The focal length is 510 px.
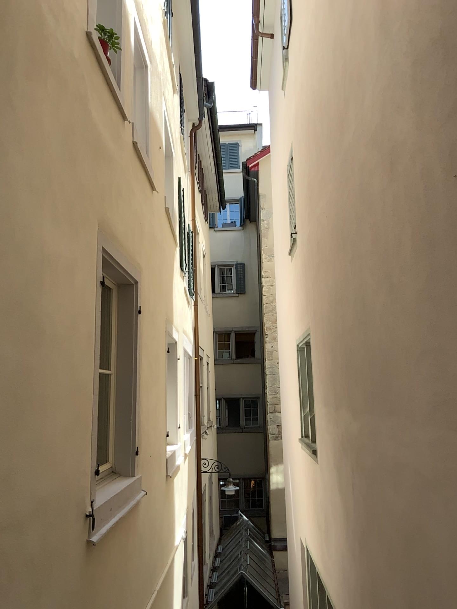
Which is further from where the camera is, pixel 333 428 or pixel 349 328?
pixel 333 428

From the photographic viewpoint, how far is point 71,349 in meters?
2.57

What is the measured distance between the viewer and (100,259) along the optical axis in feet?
10.8

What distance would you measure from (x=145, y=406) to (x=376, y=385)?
2215 mm

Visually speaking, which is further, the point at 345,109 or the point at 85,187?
the point at 345,109

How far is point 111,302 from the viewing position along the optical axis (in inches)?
159

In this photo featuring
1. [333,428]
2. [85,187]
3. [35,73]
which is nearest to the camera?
[35,73]

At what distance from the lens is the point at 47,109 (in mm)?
2275

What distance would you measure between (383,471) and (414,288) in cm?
118

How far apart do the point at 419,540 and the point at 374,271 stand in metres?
1.39

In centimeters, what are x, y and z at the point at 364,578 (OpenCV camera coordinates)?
(87, 179, 330)

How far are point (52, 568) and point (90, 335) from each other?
1.21m

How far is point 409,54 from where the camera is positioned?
7.21ft

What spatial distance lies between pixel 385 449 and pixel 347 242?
1439mm

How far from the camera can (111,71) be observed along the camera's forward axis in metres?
3.40

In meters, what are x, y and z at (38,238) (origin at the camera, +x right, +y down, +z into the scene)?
(-0.81, -0.28, 2.16)

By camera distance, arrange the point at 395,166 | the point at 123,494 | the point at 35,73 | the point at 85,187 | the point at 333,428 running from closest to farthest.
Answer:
the point at 35,73 → the point at 395,166 → the point at 85,187 → the point at 123,494 → the point at 333,428

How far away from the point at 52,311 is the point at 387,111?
1.89 meters

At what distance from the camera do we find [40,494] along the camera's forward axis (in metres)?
2.11

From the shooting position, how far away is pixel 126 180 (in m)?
3.86

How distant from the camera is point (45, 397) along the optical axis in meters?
2.19

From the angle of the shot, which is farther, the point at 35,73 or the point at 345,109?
the point at 345,109

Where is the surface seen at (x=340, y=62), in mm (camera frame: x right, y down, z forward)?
(770, -1672, 3527)
